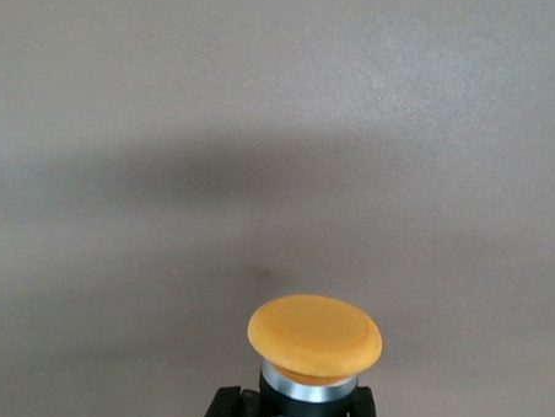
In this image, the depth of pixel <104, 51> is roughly 0.217 m.
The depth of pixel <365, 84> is 0.208 m.
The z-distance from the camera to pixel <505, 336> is 0.219 m.
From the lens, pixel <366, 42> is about 0.205 m away.
